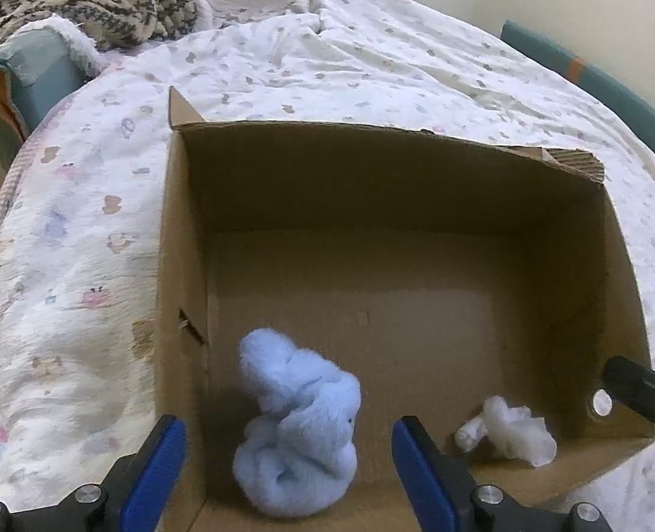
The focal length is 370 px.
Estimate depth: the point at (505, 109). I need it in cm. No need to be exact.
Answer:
I'd say 71 centimetres.
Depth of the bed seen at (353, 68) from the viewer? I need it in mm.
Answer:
715 millimetres.
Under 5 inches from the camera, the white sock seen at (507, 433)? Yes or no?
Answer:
no
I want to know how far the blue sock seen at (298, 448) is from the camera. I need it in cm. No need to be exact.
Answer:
Its depth is about 13 centimetres.
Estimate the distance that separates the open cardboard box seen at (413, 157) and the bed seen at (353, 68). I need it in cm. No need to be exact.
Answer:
About 64 centimetres, straight-line.
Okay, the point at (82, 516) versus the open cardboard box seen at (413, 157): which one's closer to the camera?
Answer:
The point at (82, 516) is in front.
